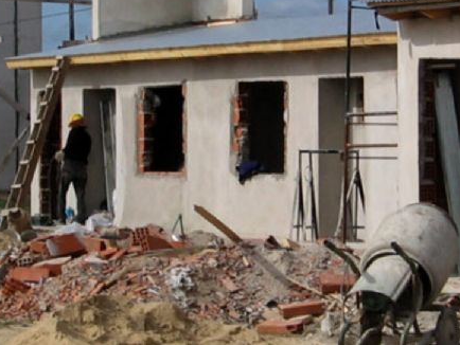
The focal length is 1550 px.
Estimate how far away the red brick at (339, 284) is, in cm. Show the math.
Endpoints: (319, 283), (355, 280)
Physical size: about 37.2 cm
Apparent size = sqrt((355 - 319)^2 + (283 - 280)^2) = 36 px
Distance = focal length * physical size / apparent size = 1550 * 37.2 / 36 = 1601.7 cm
